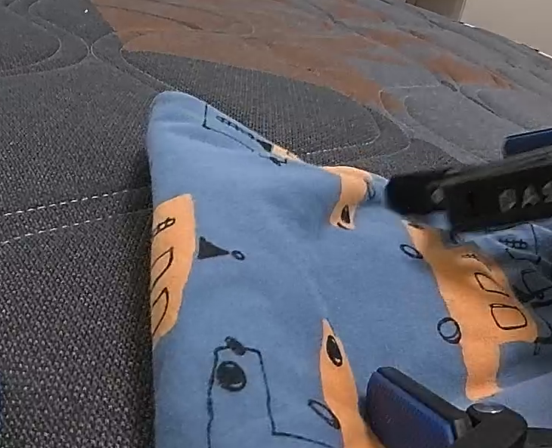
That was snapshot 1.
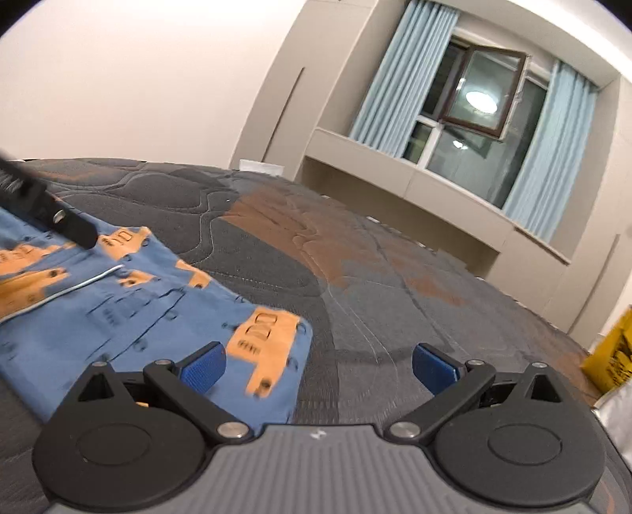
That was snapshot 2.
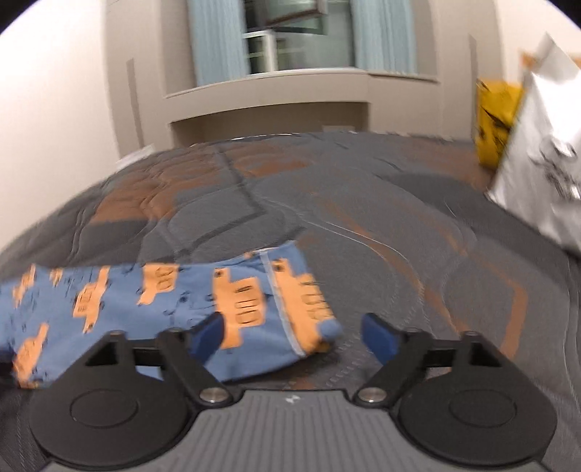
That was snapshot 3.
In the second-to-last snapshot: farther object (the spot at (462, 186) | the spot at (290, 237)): the spot at (462, 186)
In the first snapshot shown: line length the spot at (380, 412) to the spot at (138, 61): 34.4 centimeters
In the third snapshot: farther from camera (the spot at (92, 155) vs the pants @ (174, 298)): the spot at (92, 155)
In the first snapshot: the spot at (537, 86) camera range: 81.5 centimeters
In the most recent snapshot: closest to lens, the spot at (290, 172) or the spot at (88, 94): the spot at (290, 172)
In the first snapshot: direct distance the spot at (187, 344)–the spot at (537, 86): 85.0 centimeters
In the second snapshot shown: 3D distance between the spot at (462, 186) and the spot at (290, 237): 215.0 centimeters
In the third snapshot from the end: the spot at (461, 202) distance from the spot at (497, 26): 179.1 centimeters
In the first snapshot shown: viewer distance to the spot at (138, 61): 40.4 centimeters
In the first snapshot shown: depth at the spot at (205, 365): 12.7 centimeters
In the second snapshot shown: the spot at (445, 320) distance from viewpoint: 48.0 centimeters
